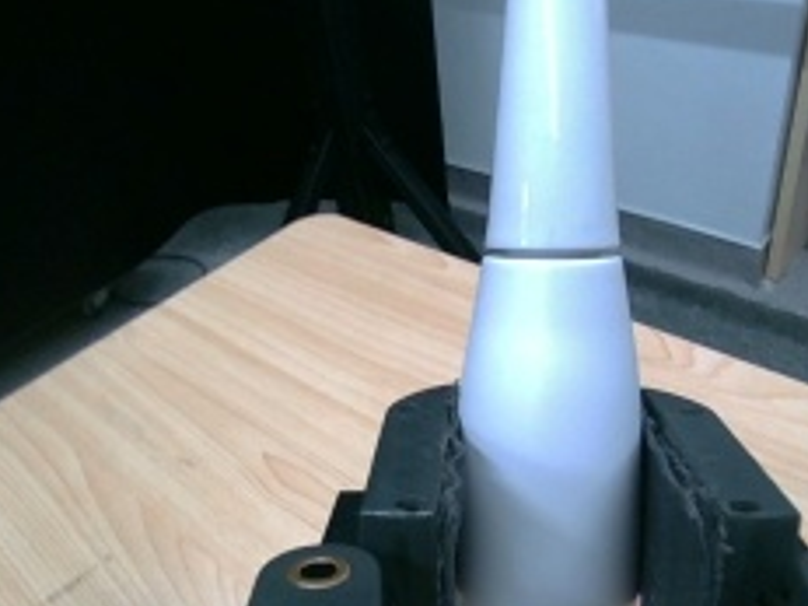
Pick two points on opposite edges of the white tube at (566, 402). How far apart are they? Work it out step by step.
Actual span: about 2.1 cm
Endpoints: (463, 402), (638, 403)
Apparent span = sqrt((638 - 463)^2 + (403 - 402)^2) = 175 px
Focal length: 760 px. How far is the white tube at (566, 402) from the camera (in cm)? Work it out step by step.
Distance from the camera = focal length * actual span / apparent span = 760 * 2.1 / 175 = 9.1 cm
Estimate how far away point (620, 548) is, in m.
0.09
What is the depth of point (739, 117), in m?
1.24
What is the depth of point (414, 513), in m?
0.07
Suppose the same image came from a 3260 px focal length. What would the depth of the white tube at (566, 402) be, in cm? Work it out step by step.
Distance from the camera = focal length * actual span / apparent span = 3260 * 2.1 / 175 = 39.1 cm
